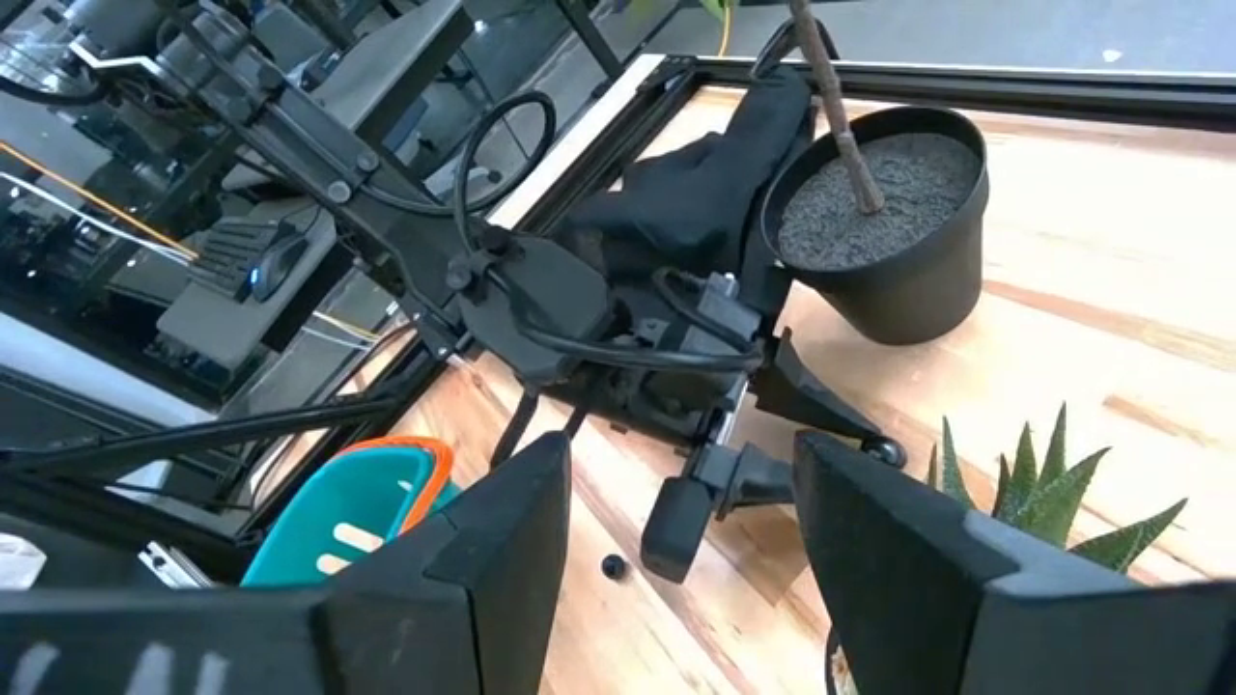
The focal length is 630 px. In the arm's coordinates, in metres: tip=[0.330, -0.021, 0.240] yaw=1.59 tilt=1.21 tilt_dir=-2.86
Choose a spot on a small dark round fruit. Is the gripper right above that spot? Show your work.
Small dark round fruit: pixel (611, 566)
Going straight down, the gripper lands: below the image
Gap right in the image ≈ -0.192 m
Gap up in the image ≈ 0.119 m
Image right, in the arm's axes = (cos(yaw), sin(yaw)) = (cos(1.59), sin(1.59)) = (-0.019, 1.000)
Image up, in the arm's axes = (-sin(yaw), cos(yaw)) = (-1.000, -0.019)
Move = gap right × image right + gap up × image up = -0.192 × (-0.019, 1.000) + 0.119 × (-1.000, -0.019) = (-0.115, -0.194) m
Goal = tip + move = (0.330, -0.021) + (-0.115, -0.194) = (0.215, -0.215) m
Distance to move = √((-0.115)² + (-0.194)²) = 0.226 m
Lined up (within 0.02 m)? 0.226 ≥ 0.02, so no
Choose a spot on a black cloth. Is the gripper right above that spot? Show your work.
Black cloth: pixel (671, 221)
Going straight down, the gripper lands: below the image
Gap right in the image ≈ -0.101 m
Gap up in the image ≈ 0.373 m
Image right, in the arm's axes = (cos(yaw), sin(yaw)) = (cos(1.59), sin(1.59)) = (-0.019, 1.000)
Image up, in the arm's axes = (-sin(yaw), cos(yaw)) = (-1.000, -0.019)
Move = gap right × image right + gap up × image up = -0.101 × (-0.019, 1.000) + 0.373 × (-1.000, -0.019) = (-0.371, -0.108) m
Goal = tip + move = (0.330, -0.021) + (-0.371, -0.108) = (-0.041, -0.129) m
Distance to move = √((-0.371)² + (-0.108)²) = 0.386 m
Lined up (within 0.02 m)? 0.386 ≥ 0.02, so no
